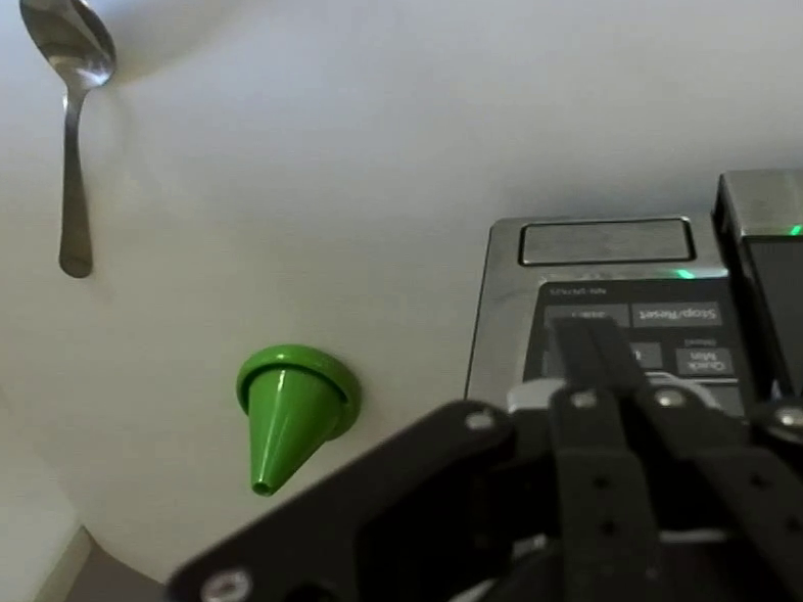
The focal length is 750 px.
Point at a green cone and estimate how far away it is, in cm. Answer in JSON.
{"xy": [293, 413], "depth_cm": 38.9}
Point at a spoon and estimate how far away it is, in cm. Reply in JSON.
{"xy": [74, 136], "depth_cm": 34.0}
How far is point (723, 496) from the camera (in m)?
0.095
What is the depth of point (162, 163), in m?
0.344
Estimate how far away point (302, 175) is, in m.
0.338
